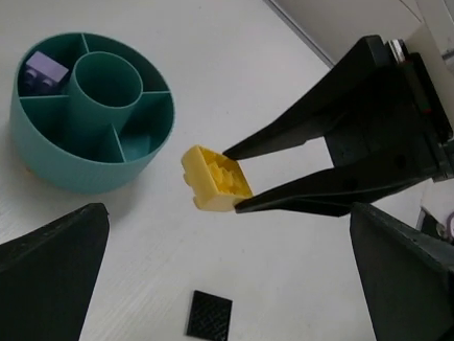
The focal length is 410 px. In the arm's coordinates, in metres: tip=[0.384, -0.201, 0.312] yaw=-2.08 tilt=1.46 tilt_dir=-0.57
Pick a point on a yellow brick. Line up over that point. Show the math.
Yellow brick: at (214, 176)
Going straight down, the gripper lands at: (70, 336)
Offset right in the picture ≈ 0.025 m
Offset up in the picture ≈ 0.054 m
Picture right, in the arm's axes = (cos(yaw), sin(yaw)) = (cos(-2.08), sin(-2.08)) = (-0.487, -0.873)
Picture up, in the arm's axes = (-sin(yaw), cos(yaw)) = (0.873, -0.487)
Move = offset right × picture right + offset up × picture up = 0.025 × (-0.487, -0.873) + 0.054 × (0.873, -0.487) = (0.035, -0.048) m
Target = tip + move = (0.384, -0.201) + (0.035, -0.048) = (0.419, -0.249) m
Distance to move = √(0.035² + (-0.048)²) = 0.059 m
Lined up to begin with (within 0.02 m)? 0.059 ≥ 0.02, so no
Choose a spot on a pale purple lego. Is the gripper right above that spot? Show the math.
Pale purple lego: at (43, 76)
Going straight down, the gripper lands at: (70, 336)
Offset right in the picture ≈ -0.083 m
Offset up in the picture ≈ 0.200 m
Picture right, in the arm's axes = (cos(yaw), sin(yaw)) = (cos(-2.08), sin(-2.08)) = (-0.487, -0.873)
Picture up, in the arm's axes = (-sin(yaw), cos(yaw)) = (0.873, -0.487)
Move = offset right × picture right + offset up × picture up = -0.083 × (-0.487, -0.873) + 0.200 × (0.873, -0.487) = (0.215, -0.025) m
Target = tip + move = (0.384, -0.201) + (0.215, -0.025) = (0.599, -0.226) m
Distance to move = √(0.215² + (-0.025)²) = 0.216 m
Lined up (within 0.02 m)? 0.216 ≥ 0.02, so no
